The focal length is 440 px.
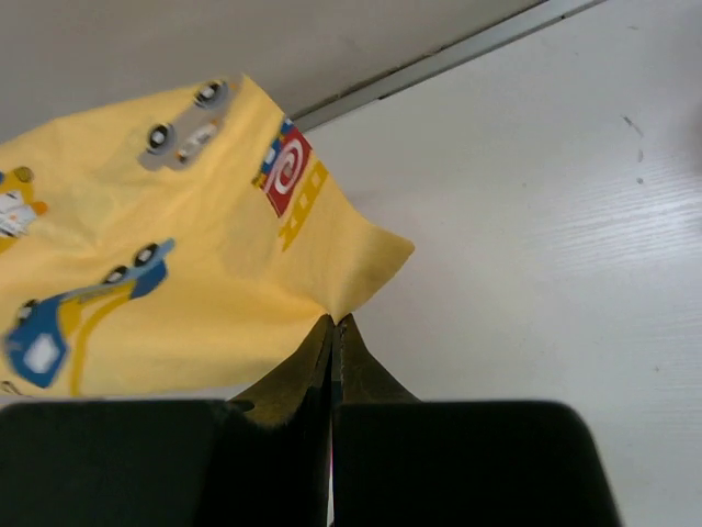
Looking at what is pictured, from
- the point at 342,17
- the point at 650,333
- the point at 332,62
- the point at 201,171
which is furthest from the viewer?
the point at 332,62

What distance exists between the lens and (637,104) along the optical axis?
1.184 ft

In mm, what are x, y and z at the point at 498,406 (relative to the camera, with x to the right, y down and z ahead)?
(11, 11, 33)

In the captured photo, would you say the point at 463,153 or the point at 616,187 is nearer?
the point at 616,187

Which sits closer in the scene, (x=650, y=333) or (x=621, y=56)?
(x=650, y=333)

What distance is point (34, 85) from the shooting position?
1.492 feet

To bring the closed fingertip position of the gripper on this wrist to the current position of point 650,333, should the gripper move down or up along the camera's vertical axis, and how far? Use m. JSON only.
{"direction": "down", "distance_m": 0.033}

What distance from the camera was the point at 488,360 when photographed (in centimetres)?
40.4

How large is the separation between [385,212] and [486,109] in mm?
146

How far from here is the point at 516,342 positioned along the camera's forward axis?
393 mm

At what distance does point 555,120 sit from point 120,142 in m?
0.359

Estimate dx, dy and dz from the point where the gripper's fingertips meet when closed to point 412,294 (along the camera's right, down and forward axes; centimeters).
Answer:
(6.7, 1.0, 30.3)

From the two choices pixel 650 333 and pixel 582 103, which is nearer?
pixel 650 333

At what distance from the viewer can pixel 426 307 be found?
0.443 m

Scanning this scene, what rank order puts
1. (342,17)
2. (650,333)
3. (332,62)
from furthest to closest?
(332,62)
(342,17)
(650,333)

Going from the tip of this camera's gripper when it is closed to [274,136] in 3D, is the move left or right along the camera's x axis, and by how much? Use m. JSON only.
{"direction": "left", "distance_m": 0.031}

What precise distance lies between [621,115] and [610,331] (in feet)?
0.601

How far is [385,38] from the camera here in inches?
17.81

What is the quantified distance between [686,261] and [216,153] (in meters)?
0.350

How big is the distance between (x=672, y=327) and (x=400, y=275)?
0.239 m

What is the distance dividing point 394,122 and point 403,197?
0.089 m

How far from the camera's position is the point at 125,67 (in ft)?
1.467

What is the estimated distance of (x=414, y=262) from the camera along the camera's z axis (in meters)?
0.456

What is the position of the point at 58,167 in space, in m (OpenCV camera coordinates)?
(-0.162, -0.055, 0.236)

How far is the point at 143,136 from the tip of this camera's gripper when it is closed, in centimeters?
14.8

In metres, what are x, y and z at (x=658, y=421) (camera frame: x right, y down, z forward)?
(0.236, 0.119, 0.331)

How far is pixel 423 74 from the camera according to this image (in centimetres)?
47.6
